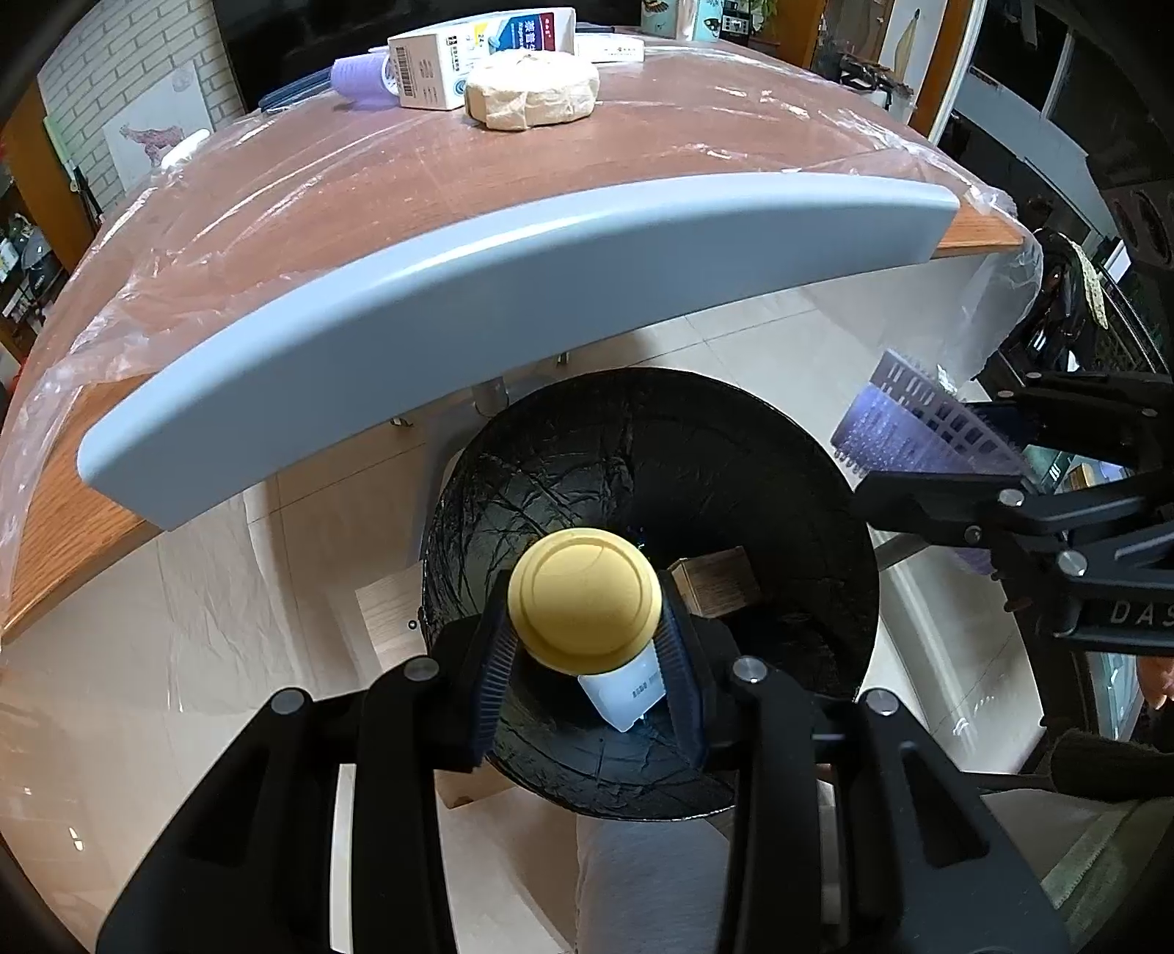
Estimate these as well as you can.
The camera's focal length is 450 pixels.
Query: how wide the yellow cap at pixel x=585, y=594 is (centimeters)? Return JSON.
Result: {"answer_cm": 3.4}
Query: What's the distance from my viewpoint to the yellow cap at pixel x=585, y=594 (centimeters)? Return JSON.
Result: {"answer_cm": 9.8}
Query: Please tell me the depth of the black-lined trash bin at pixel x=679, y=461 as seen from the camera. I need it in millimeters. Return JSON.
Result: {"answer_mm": 302}
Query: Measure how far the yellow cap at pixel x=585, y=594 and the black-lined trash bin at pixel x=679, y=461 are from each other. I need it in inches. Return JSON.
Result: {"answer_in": 8.6}
